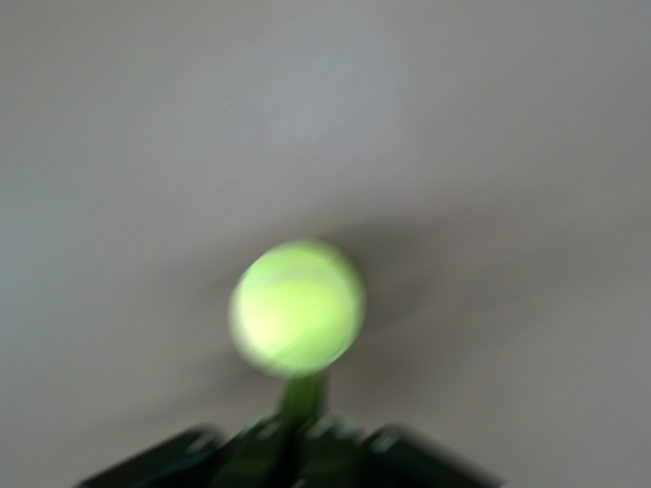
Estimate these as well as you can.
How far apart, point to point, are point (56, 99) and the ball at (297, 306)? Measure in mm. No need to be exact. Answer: 174
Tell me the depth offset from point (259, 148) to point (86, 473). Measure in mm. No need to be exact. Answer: 33
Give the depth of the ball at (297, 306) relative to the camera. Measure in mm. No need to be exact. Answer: 183
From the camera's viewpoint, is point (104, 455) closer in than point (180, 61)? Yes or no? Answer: no
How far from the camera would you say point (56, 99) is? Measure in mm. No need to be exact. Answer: 212
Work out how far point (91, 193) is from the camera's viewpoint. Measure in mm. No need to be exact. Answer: 222
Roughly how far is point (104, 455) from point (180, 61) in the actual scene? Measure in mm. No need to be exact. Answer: 246
